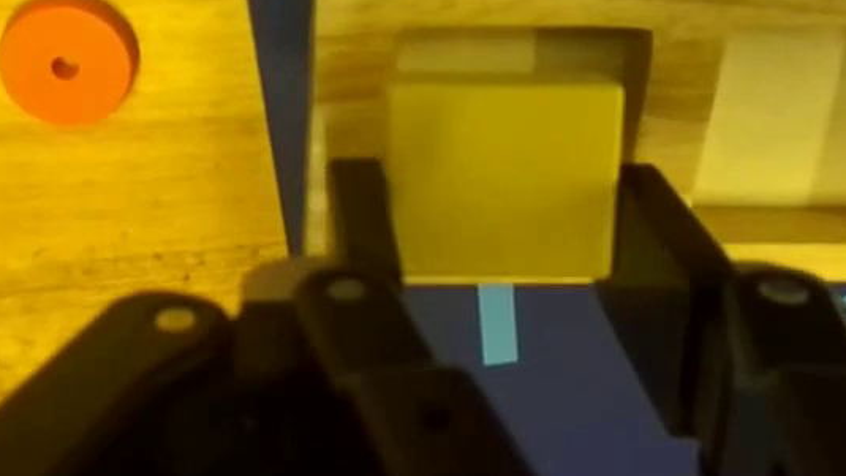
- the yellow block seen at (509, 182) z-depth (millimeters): 158
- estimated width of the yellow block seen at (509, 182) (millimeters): 31
